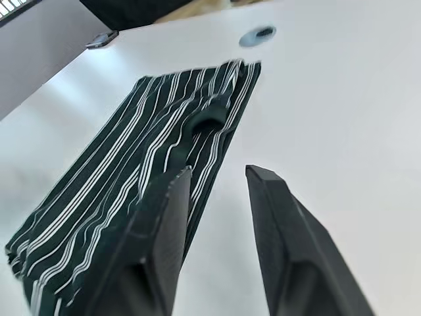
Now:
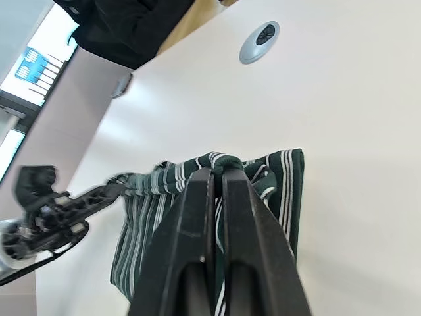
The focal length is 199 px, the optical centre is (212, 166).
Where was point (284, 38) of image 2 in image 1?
[279, 38]
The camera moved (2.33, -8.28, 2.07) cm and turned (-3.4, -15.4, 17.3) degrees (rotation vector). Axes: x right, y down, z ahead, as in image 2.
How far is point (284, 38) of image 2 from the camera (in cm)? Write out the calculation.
Same point in image 1: (279, 38)
Lens distortion: small
Without the rotation = (279, 38) rotated by (3.4, 15.4, -17.3) degrees = (297, -21)
Disparity in y = -21 - 38 = -59 px
Pixels from centre = -21 - 166 = -187 px
Depth = (focal length * move down - pixels from centre * move ahead) / disparity = (199 * (-8.28) - (-187) * 2.07) / (-59) = (-1647.72 - (-387.09)) / (-59) = -1260.63 / (-59) = 21.4 cm
